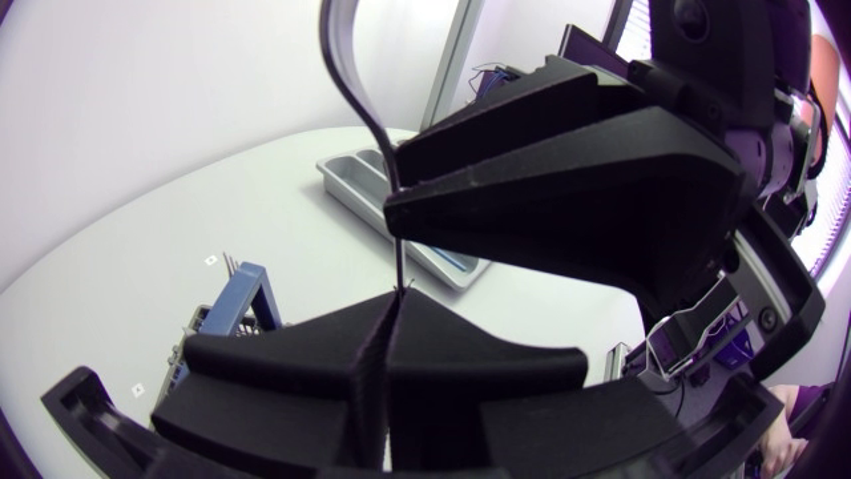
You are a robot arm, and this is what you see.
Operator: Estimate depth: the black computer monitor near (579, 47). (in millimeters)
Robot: 918mm
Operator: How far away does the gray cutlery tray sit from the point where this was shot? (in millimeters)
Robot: 611mm
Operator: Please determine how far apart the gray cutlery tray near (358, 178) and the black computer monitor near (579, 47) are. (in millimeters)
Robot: 1014mm
